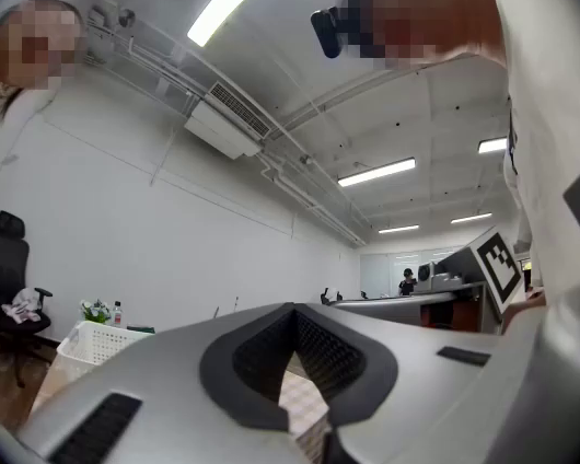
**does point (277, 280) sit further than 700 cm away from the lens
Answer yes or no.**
no

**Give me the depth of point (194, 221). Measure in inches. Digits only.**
71.4

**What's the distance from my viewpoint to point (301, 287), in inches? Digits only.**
129.5

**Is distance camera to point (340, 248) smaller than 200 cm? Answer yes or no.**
no

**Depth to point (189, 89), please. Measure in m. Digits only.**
1.327

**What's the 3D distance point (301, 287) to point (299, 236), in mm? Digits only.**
1036

